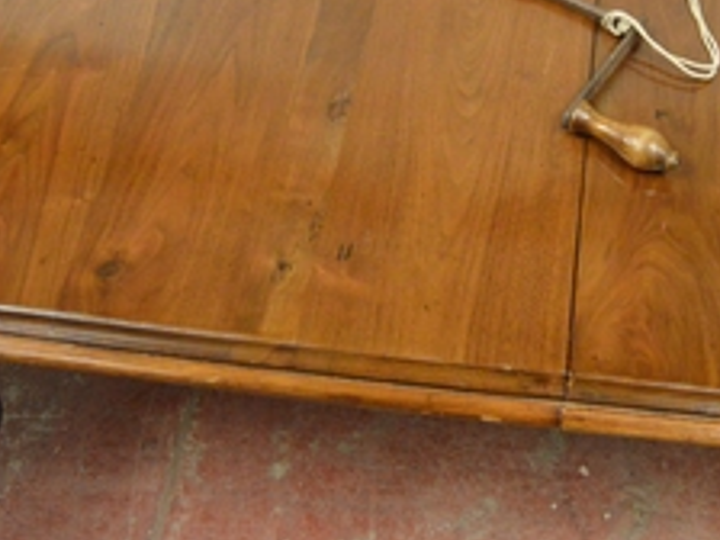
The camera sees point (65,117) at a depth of 1.43 m.
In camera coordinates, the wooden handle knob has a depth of 1.42 m.
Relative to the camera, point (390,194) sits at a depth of 1.40 m.
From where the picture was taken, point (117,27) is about 1.49 m away.
